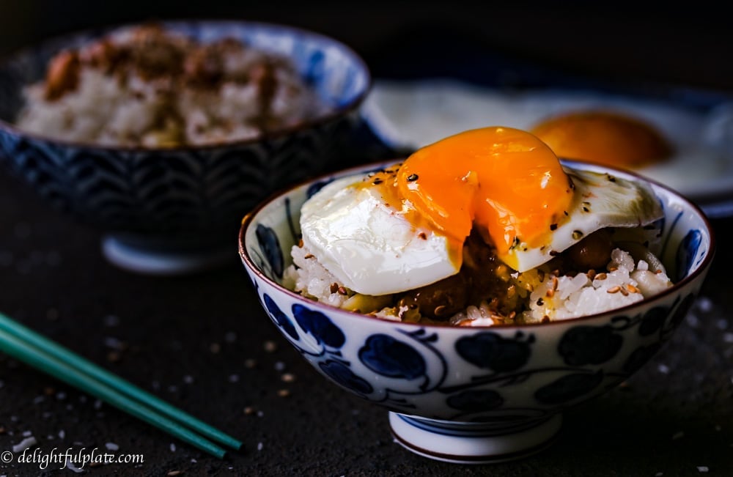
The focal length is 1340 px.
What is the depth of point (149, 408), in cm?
36.6
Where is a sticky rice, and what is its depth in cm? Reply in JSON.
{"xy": [525, 300], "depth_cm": 32.6}
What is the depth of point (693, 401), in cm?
36.8
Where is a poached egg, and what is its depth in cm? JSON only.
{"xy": [464, 199], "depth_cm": 32.2}
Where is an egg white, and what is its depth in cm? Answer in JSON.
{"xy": [426, 251], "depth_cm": 31.6}
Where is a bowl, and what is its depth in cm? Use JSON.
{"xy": [473, 363], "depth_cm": 29.9}
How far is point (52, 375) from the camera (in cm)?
38.5
